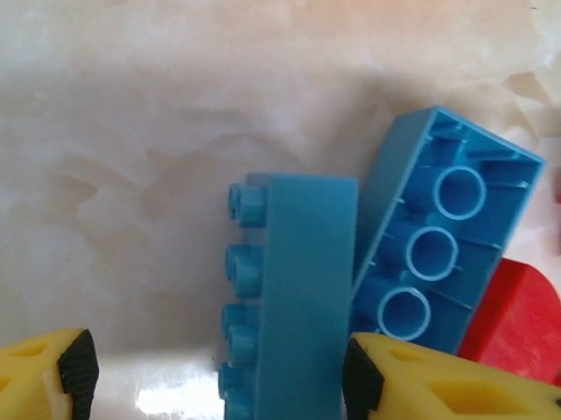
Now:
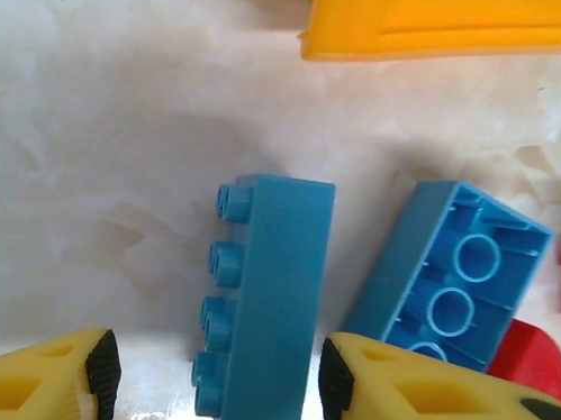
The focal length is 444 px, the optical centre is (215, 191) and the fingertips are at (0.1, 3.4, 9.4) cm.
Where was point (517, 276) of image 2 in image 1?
[506, 211]
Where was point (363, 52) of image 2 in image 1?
out of view
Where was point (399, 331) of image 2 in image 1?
[375, 277]
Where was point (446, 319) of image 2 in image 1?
[427, 262]
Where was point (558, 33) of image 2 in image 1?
out of view
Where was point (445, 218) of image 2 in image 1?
[422, 149]
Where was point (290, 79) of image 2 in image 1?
[250, 10]
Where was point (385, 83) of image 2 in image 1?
[356, 9]
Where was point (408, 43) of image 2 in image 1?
out of view
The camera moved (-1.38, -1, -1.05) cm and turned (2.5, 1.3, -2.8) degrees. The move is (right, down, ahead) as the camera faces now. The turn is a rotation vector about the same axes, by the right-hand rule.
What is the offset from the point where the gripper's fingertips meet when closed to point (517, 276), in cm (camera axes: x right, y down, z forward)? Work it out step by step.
Match in image 1: (506, 211)
Lens distortion: small
Without the rotation = (506, 211) rotated by (-2.5, -1.3, 2.8) degrees = (491, 244)
Shift in y = 244 − 276 = -32 px
Pixels from centre = 244 − 191 = 53 px
Depth = (focal length × move down − pixels from centre × move ahead) / shift = (444 × (-1) − 53 × (-1.05)) / (-32) = (-444 − (-55.65)) / (-32) = -388.35 / (-32) = 12.1 cm
Right of the camera ≈ 8.4 cm
Down from the camera ≈ 2.4 cm
Offset = (right, down, depth) − fingertips = (8.4, 2.4, 12.1) − (0.1, 3.4, 9.4) = (8.3, -1.0, 2.7) cm
Is that point where the fingertips would close? no
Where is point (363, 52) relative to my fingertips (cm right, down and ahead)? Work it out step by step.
Match in image 1: out of view, so can't triangulate
Estimated depth ≈ 10.6 cm
Right of the camera = (x − centre x) × depth / focal length = (363 − 215) × 10.6 / 444 = 3.5 cm
Down from the camera = (y − centre y) × depth / focal length = (52 − 191) × 10.6 / 444 = -3.3 cm
Offset = (right, down, depth) − fingertips = (3.5, -3.3, 10.6) − (0.1, 3.4, 9.4) = (3.4, -6.7, 1.2) cm
Is that point where the fingertips would close? no
